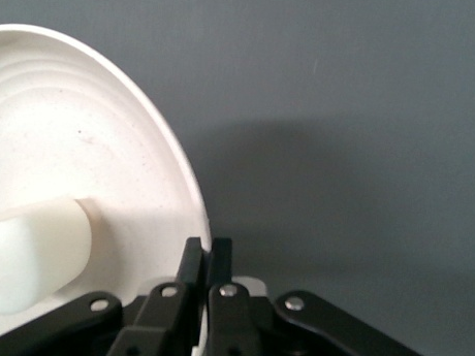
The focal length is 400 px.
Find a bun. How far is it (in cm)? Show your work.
Pixel: (18, 254)
Opposite edges: (9, 216), (37, 303)
Apparent size = √((37 − 9)² + (303 − 216)²) = 91 px
Real size ≈ 3.7 cm
Depth = focal length × real size ÷ apparent size = 400 × 3.7 ÷ 91 = 16.3 cm
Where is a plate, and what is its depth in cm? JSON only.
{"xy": [28, 135], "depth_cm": 20.0}
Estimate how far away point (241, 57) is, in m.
0.308
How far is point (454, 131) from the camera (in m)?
0.263
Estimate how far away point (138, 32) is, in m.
0.336
